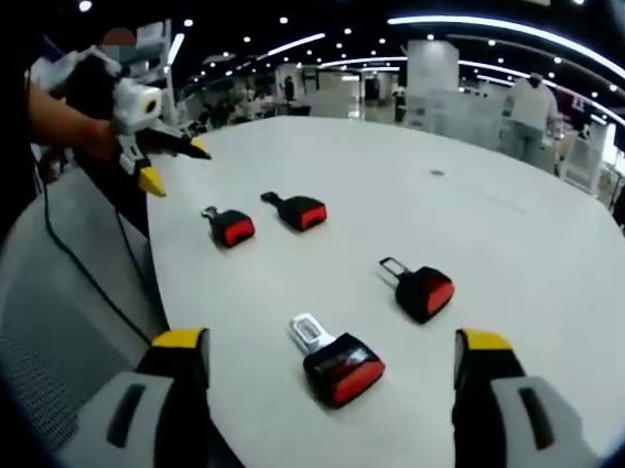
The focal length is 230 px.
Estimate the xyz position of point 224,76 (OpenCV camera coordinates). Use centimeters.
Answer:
(-231.5, -404.3, 468.3)

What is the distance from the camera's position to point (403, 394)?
0.465ft

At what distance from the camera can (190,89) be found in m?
4.497

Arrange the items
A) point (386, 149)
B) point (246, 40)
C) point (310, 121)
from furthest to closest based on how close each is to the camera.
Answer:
point (246, 40) > point (310, 121) > point (386, 149)

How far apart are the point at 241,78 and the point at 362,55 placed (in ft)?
10.328

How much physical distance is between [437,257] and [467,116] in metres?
1.125

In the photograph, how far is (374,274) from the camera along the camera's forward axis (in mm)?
258

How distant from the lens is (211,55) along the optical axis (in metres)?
4.195

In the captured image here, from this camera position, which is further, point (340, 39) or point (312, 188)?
point (340, 39)

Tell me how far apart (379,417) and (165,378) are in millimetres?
149

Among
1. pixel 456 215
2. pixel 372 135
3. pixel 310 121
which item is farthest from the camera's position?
pixel 310 121

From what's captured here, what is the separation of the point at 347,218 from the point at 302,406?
277 millimetres

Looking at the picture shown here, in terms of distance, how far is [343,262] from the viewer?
0.279 meters

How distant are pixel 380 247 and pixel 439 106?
120.9 centimetres

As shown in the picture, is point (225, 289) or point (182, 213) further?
point (182, 213)

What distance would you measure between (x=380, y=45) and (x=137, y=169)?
621.4 centimetres

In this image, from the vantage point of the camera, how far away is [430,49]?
331.9 cm

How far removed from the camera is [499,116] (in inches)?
31.17

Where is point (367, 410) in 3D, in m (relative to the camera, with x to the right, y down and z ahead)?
(0.040, 0.135, 0.136)

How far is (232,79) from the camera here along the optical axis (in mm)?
4805

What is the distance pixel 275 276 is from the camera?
0.875 feet

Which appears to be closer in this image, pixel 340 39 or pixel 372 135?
pixel 372 135

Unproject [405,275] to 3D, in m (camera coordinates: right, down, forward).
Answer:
(0.094, 0.043, 0.223)
